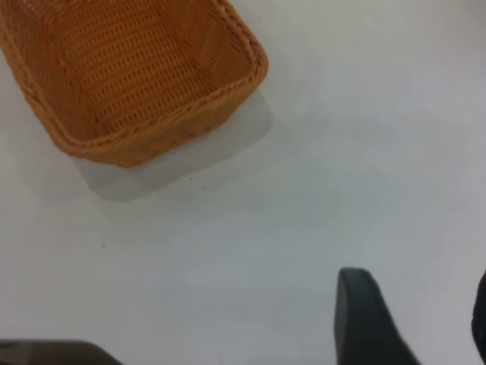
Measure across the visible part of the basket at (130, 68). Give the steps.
Physical size ≈ 20.9 cm
Opposite edges: (18, 83), (260, 83)
Size in pixels = 260 - 18 = 242 px
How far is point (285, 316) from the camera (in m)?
0.397
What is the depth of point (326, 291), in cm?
40.6
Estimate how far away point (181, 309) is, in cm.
40.1
